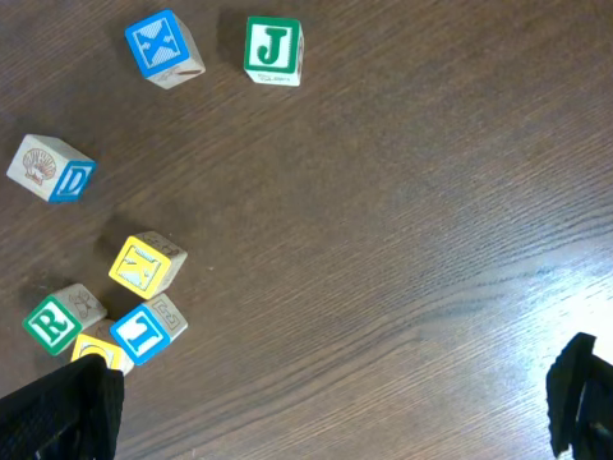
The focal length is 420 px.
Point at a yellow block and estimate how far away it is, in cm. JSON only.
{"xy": [141, 267], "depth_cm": 25.4}
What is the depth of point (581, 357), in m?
0.085
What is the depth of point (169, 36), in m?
0.238
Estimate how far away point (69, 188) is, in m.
0.265
